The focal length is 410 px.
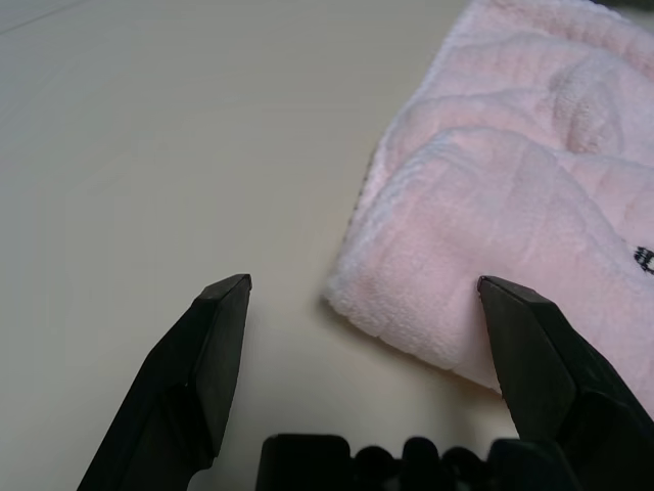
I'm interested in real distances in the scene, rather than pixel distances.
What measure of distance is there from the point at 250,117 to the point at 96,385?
0.160 metres

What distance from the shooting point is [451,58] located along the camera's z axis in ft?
0.854

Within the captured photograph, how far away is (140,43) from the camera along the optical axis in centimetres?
28.7

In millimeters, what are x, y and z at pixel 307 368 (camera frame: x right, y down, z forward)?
(-8, 45, 154)

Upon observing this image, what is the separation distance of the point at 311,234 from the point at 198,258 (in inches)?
2.04

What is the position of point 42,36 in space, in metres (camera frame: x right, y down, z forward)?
(-0.208, -0.157, 0.294)

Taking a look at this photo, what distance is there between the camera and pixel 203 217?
0.196 m

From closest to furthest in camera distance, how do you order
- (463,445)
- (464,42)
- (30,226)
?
(463,445) < (30,226) < (464,42)

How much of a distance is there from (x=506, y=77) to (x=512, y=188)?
0.126 meters

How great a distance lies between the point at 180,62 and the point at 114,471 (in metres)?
0.274

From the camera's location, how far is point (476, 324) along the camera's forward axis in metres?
0.133

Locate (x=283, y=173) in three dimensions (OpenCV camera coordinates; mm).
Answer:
(-23, -40, 211)

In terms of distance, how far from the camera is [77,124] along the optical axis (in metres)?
0.237

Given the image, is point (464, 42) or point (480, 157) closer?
point (480, 157)

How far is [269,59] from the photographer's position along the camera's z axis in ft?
0.893

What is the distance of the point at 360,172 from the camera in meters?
0.208

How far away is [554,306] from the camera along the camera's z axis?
93 mm

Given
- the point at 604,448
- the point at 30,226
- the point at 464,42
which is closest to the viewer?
the point at 604,448

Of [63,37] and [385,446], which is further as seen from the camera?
[63,37]

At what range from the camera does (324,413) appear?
145mm

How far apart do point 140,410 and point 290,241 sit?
0.402 ft

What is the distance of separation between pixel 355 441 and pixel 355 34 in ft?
0.877

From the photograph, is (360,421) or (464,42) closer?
(360,421)
